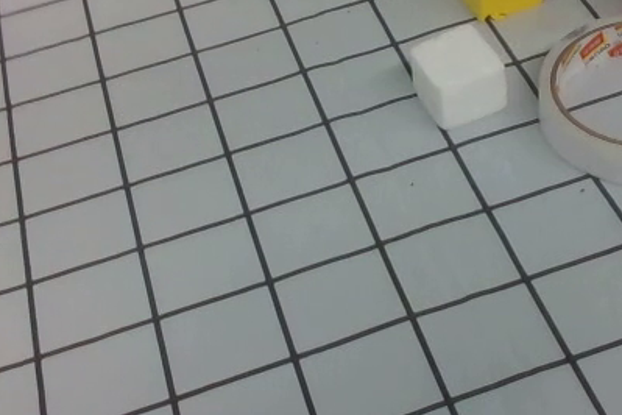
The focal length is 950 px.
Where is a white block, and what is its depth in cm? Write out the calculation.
Location: (460, 83)
Edges: (442, 32), (475, 118)
Size in the image = √((475 − 442)² + (118 − 32)²) = 92 px
Real size ≈ 4.2 cm
Depth = focal length × real size / size in the image = 950 × 4.2 / 92 = 43.4 cm
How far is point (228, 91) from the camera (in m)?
0.464
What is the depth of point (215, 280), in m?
0.390
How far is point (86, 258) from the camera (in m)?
0.406
